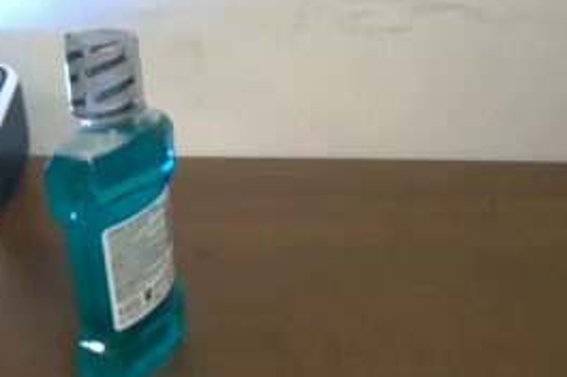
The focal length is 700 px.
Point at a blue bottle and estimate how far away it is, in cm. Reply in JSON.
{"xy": [110, 170], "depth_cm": 30.1}
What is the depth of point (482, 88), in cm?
59.7
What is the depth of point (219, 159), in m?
0.631
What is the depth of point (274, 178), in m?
0.593
